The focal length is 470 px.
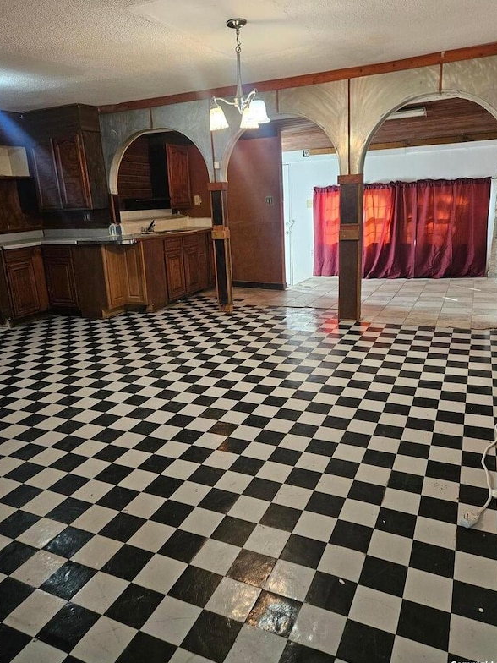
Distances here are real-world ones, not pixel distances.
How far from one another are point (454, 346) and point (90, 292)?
4292mm

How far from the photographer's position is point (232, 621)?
168 cm

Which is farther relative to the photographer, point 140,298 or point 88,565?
point 140,298

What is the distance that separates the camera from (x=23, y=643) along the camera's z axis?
1644mm

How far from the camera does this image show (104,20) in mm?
3097

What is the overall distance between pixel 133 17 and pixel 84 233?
3.99 meters

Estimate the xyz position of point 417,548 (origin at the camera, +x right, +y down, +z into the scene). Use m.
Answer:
(0.70, 0.90, 1.96)

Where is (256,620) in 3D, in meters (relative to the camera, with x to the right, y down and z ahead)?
(0.03, 1.02, 1.68)

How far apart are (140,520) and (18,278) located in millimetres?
4539

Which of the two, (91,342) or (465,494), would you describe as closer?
(465,494)

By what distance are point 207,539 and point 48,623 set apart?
2.18ft

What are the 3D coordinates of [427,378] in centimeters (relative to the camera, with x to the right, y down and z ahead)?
(139, 36, 367)

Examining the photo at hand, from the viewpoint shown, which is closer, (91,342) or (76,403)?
(76,403)

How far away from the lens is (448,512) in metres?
2.16

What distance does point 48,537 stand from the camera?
7.03 feet

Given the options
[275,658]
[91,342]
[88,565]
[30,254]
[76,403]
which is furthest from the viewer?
[30,254]

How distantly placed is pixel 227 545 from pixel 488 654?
3.30ft

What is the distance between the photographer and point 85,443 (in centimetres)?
295

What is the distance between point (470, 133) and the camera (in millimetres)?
7169

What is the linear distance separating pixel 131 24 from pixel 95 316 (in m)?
3.63

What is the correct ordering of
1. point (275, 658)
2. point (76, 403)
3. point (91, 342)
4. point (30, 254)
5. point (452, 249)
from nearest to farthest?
point (275, 658) → point (76, 403) → point (91, 342) → point (30, 254) → point (452, 249)

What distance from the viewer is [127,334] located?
17.3ft

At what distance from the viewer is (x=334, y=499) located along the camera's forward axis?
2.31m
